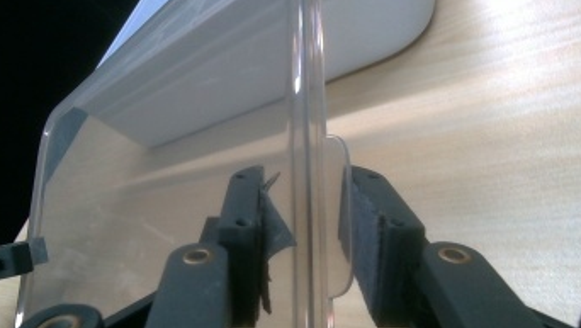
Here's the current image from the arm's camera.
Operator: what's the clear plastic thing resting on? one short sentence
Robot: It's on a light wood-grain surface.
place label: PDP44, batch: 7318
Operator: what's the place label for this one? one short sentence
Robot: The place label is PDP44.
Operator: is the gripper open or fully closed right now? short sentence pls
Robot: It's partly open, with the clear plastic between its fingers.
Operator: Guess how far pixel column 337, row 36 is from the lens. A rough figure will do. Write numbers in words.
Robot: eight inches
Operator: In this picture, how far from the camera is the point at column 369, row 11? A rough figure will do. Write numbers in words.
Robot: eight inches
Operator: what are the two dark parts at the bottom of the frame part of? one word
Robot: gripper
